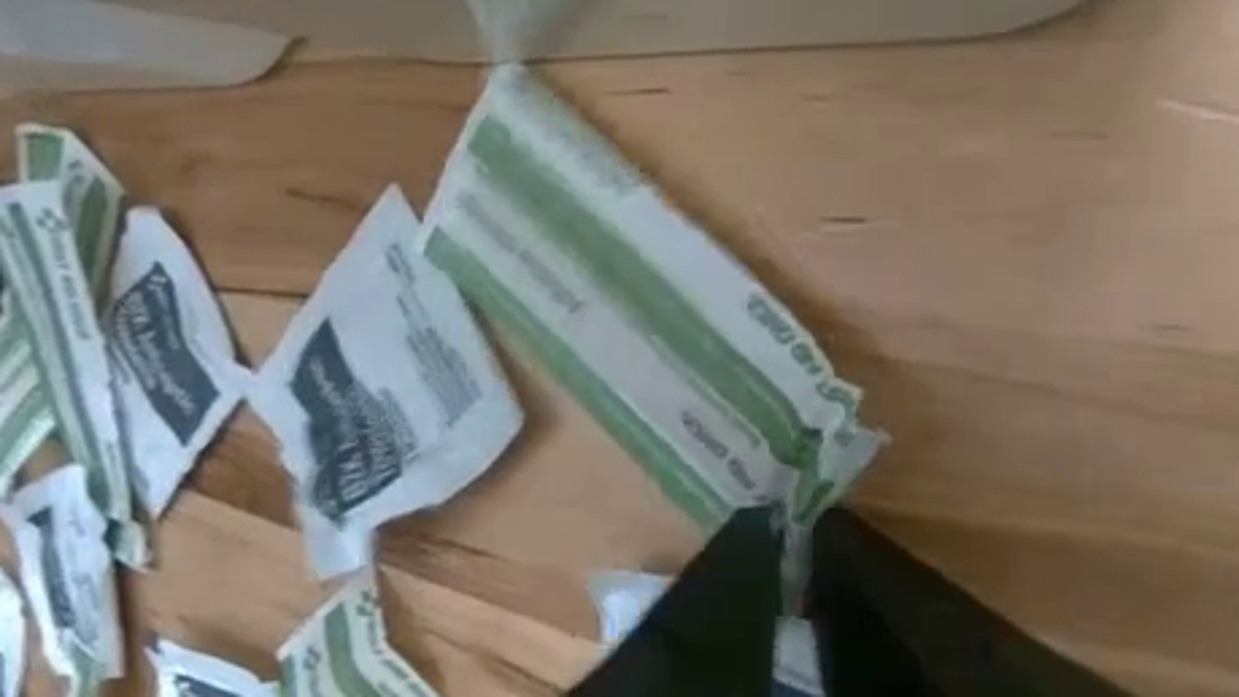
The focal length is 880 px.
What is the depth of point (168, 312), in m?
0.154
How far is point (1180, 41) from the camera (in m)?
0.075
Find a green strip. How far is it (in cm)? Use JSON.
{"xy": [659, 309], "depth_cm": 10.4}
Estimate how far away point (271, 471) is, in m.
0.145
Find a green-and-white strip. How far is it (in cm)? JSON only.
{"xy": [31, 236], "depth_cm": 17.1}
